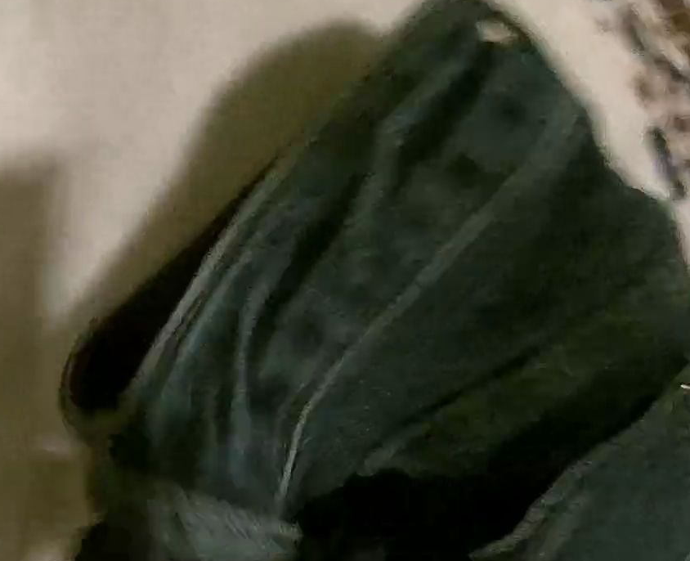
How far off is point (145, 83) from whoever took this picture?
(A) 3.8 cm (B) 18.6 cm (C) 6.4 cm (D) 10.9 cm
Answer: (D)
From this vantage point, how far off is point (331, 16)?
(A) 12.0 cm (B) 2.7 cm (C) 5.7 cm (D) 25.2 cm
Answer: (A)
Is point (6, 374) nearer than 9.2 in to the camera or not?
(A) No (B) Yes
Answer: (B)
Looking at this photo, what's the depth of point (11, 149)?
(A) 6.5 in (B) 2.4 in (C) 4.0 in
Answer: (C)
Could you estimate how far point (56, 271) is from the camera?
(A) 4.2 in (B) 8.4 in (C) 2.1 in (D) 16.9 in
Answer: (A)
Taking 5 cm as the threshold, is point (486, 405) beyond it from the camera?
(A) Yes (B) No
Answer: (A)
